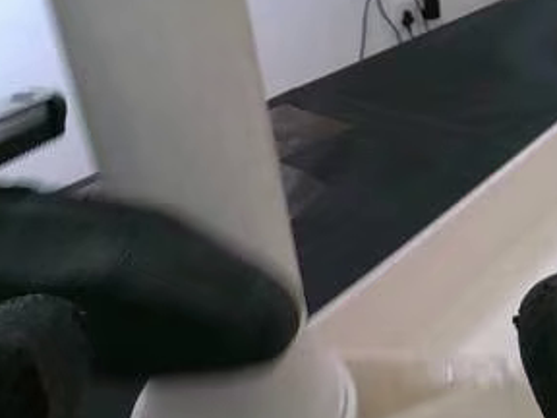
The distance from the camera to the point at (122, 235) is 13.2 centimeters.
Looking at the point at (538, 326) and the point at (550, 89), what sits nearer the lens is the point at (538, 326).
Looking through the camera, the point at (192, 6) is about 13.1 centimeters away.
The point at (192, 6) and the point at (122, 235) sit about 4.0 centimeters from each other.
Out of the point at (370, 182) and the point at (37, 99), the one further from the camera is the point at (370, 182).
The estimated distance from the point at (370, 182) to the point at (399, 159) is 2.5 centimeters.
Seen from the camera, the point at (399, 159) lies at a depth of 39.0 centimeters.
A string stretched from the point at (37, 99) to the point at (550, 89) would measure 31.7 centimeters.
